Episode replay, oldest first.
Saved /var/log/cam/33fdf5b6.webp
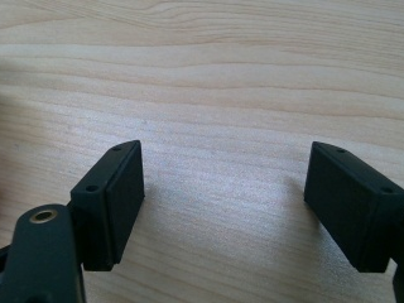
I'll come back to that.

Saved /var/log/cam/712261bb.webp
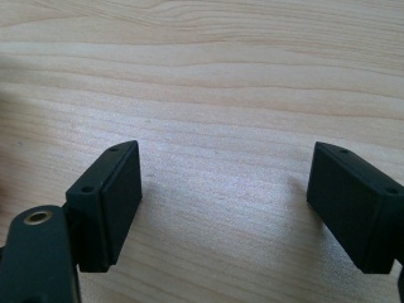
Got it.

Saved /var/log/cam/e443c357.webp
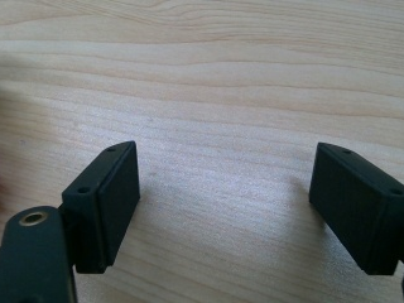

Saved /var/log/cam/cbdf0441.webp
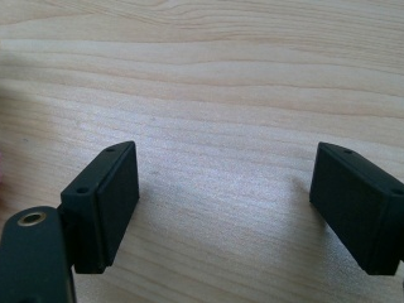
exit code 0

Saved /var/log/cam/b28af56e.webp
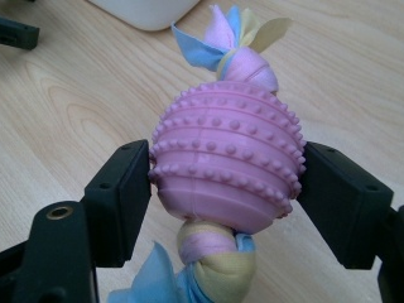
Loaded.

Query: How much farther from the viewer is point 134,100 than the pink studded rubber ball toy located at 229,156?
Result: 15.3 cm
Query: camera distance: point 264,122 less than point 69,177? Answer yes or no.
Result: Yes
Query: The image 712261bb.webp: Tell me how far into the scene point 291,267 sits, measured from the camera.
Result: 9.2 cm
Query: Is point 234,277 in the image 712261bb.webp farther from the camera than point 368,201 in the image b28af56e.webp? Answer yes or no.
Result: Yes
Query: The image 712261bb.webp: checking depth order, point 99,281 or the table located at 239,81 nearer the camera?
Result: Point 99,281
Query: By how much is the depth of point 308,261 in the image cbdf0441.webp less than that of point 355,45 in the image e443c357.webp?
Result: 5.1 cm
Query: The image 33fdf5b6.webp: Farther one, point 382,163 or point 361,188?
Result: Point 382,163
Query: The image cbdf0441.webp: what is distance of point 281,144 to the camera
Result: 11.4 cm
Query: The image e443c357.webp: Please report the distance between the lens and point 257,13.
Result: 15.6 cm
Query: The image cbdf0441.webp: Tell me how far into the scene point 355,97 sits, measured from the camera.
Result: 12.6 cm
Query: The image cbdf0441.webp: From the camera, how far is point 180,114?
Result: 12.2 cm
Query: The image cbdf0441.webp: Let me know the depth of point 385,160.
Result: 11.0 cm
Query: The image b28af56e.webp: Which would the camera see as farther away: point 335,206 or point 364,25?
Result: Point 364,25
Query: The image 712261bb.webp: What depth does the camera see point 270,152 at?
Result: 11.3 cm
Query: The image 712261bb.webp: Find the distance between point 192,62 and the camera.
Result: 13.8 cm
